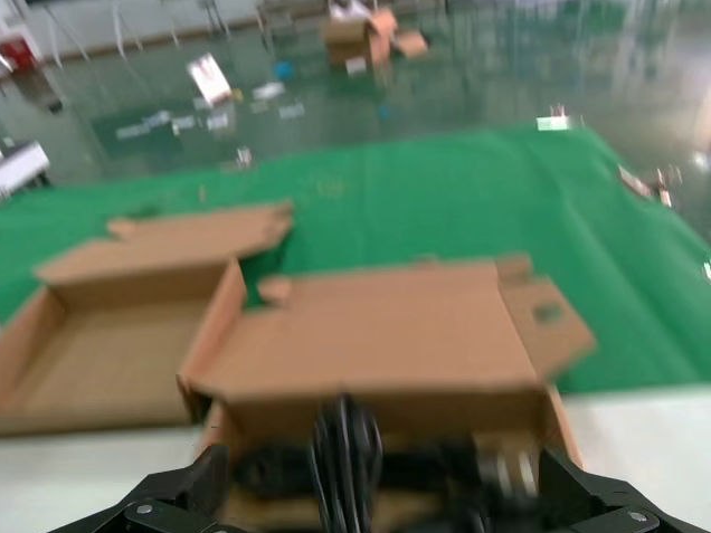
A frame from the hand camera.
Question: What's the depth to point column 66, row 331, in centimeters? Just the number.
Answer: 52.9

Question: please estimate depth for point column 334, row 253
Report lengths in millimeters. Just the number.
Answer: 571

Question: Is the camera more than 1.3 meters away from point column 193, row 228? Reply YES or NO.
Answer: NO

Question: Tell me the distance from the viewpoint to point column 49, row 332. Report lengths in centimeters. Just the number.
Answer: 51.8

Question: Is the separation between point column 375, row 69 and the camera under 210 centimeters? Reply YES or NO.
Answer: NO

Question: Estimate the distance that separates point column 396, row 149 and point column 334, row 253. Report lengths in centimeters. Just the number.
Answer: 32.0

